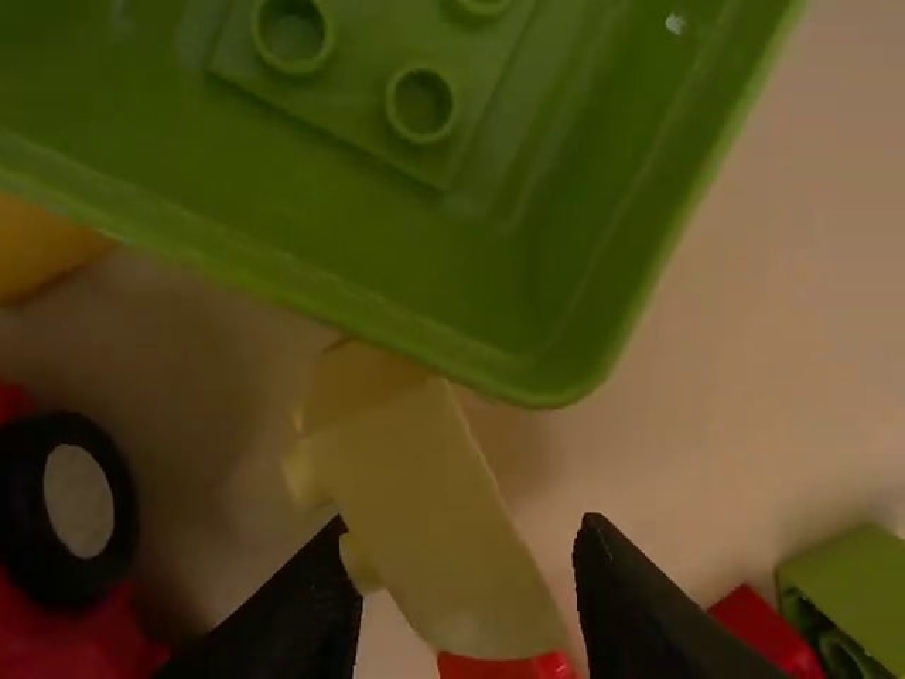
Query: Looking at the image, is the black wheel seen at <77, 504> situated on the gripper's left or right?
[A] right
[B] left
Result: [B] left
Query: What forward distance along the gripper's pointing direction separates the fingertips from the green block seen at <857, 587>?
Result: 0.016 m.
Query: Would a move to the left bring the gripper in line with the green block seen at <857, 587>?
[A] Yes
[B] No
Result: [B] No
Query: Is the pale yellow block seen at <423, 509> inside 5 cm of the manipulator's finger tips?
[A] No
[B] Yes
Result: [B] Yes
